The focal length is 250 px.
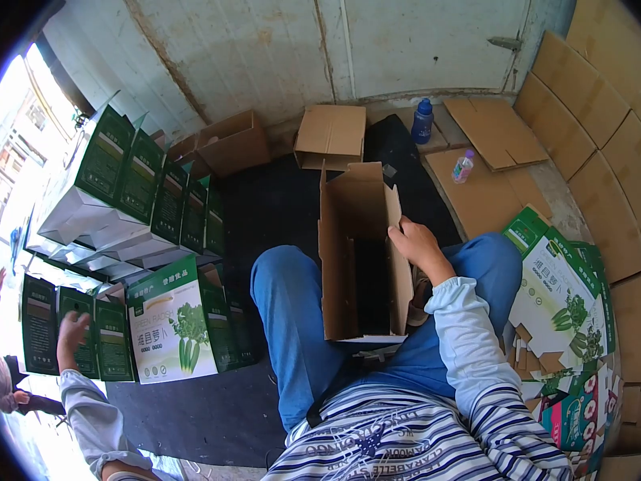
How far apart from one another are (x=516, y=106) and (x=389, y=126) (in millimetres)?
879

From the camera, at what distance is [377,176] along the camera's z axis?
50.2cm

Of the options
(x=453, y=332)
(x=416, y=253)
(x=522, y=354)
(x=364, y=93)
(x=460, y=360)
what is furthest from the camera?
(x=364, y=93)

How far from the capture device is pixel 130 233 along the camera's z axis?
557mm

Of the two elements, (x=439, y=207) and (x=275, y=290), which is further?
(x=439, y=207)

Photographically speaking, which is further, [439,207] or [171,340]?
[439,207]

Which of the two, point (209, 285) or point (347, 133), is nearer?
point (209, 285)

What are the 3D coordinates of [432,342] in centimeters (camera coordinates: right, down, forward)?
(20.6, 19.0, 39.6)

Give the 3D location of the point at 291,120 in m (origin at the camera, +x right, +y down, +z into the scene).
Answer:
(-0.137, -0.530, 0.999)

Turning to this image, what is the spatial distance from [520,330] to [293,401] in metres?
0.675

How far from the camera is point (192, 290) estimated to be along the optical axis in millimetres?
599

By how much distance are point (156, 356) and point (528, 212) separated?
1356mm

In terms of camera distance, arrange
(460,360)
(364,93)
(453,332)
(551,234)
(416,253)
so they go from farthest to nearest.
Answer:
(364,93), (551,234), (416,253), (453,332), (460,360)

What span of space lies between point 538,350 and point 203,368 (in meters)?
0.955

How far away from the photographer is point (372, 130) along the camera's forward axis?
0.973m

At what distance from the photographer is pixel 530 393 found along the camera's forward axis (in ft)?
1.576

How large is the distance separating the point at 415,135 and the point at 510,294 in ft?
2.540

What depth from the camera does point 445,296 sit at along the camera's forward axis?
32.9cm

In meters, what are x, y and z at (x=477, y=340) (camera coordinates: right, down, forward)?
(0.225, 0.143, 0.281)

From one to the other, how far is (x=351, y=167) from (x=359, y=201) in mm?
144

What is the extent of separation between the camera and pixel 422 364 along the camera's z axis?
1.281ft

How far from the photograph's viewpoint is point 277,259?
415mm

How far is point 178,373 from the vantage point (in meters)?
0.520
